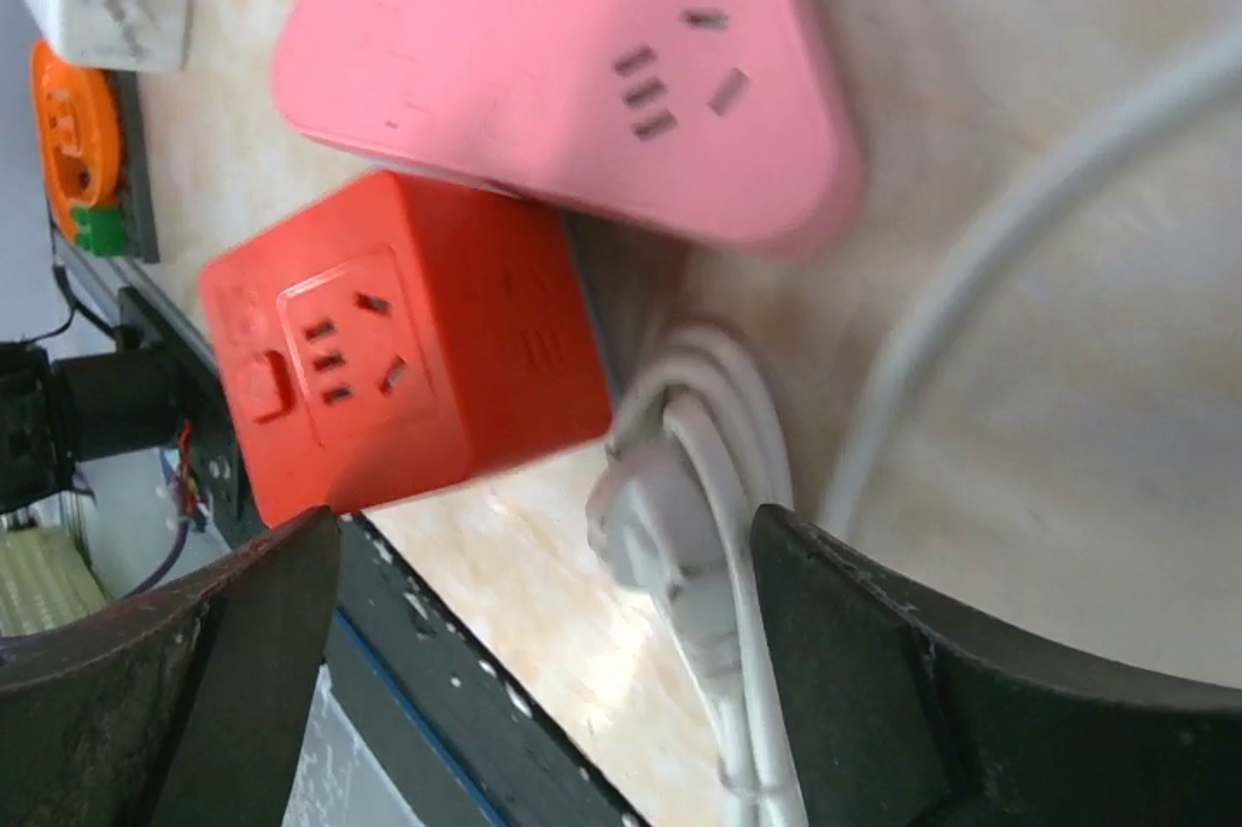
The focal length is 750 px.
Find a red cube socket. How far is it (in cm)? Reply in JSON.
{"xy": [396, 309], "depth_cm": 13.5}
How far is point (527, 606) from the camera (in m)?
0.261
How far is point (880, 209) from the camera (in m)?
0.148
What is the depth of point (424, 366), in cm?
13.3
